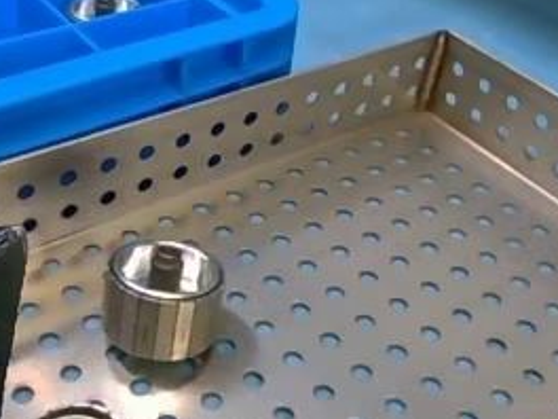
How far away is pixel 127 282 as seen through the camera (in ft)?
0.77

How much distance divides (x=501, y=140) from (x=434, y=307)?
3.92 inches

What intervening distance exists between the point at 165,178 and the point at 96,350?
7.3 cm

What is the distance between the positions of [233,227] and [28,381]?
0.287 feet

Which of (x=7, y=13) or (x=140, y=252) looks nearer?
(x=140, y=252)

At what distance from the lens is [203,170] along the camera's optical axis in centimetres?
30.2

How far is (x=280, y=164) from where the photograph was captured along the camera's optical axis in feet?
1.05

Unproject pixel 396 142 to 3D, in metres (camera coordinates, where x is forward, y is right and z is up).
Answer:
(0.341, 0.047, 0.027)

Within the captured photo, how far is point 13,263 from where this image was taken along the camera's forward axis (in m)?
0.09

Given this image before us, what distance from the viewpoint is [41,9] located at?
34.1cm

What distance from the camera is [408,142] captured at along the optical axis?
13.45 inches

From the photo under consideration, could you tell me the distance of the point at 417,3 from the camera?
448mm

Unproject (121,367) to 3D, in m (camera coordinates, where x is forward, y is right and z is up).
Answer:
(0.238, -0.046, -0.045)

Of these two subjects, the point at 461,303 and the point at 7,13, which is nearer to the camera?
the point at 461,303

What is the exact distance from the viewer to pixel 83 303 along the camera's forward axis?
25.6cm

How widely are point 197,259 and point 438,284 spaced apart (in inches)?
3.27

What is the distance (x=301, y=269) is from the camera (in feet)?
0.91

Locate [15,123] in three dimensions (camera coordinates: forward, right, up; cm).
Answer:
(24.9, -8.1, 2.6)
